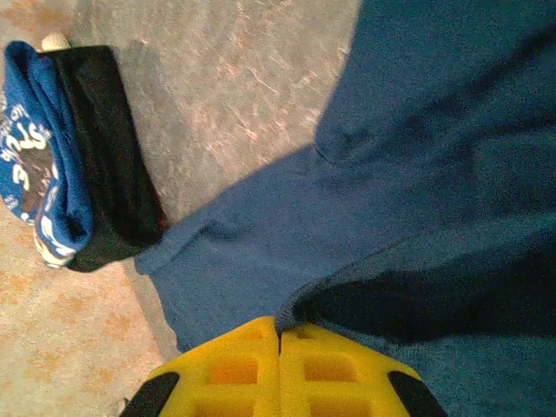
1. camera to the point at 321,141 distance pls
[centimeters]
16.2 cm
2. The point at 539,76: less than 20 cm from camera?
yes
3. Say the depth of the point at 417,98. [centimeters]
12.1 cm
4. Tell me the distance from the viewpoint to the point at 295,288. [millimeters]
211 mm
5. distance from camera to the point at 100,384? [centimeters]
60.5 cm
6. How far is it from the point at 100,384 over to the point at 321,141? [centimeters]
66.3 cm
